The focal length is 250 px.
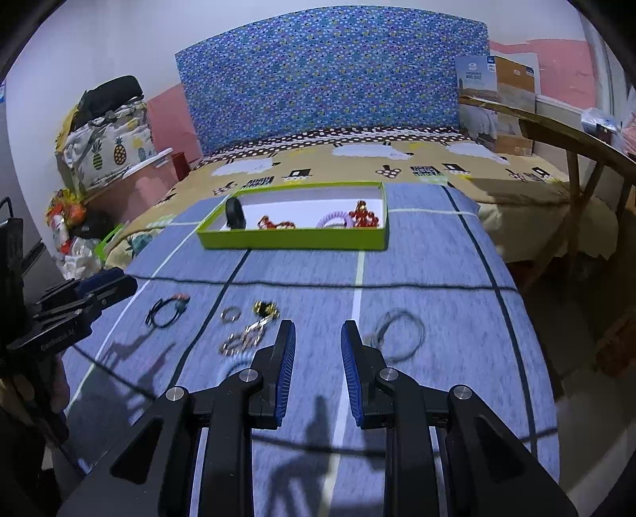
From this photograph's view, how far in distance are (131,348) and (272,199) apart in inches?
13.83

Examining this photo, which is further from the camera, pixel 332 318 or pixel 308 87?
pixel 308 87

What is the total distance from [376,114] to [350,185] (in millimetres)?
1135

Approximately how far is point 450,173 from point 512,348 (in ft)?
2.19

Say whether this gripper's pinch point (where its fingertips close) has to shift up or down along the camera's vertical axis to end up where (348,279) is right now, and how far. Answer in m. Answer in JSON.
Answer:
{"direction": "up", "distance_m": 0.023}

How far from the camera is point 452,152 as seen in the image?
2.842ft

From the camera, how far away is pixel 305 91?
1.15m

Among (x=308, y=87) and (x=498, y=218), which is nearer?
(x=498, y=218)

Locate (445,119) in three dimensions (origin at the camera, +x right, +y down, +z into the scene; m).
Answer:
(0.786, -0.898, 1.138)

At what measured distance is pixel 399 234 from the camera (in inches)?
12.49

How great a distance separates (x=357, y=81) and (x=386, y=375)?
1.50 metres

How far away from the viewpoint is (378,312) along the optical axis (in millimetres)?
225

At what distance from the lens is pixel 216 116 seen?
125.3 cm

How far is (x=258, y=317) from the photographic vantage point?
0.788 ft

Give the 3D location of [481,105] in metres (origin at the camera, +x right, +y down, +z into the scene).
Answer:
(0.355, -0.347, 0.349)

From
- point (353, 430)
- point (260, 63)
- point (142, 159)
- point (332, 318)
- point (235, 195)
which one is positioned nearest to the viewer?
point (353, 430)

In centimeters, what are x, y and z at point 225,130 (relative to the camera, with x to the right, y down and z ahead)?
(-58.3, -87.7, 131.7)

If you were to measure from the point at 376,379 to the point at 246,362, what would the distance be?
15.7 cm

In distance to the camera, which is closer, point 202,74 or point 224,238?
point 224,238

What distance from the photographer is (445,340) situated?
187 mm

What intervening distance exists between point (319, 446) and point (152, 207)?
3.298 ft

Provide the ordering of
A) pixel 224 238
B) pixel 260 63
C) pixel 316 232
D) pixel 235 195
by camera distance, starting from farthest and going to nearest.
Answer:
pixel 260 63 → pixel 235 195 → pixel 224 238 → pixel 316 232

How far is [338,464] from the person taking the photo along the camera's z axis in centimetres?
12.4

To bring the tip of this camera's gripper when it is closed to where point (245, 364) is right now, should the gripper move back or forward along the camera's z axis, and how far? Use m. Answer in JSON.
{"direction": "forward", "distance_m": 0.070}

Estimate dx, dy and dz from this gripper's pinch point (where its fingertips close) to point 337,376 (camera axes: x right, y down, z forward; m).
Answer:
(0.016, 0.051, 0.053)

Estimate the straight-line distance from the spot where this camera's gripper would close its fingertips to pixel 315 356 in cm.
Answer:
8.0

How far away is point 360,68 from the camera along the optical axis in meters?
1.03
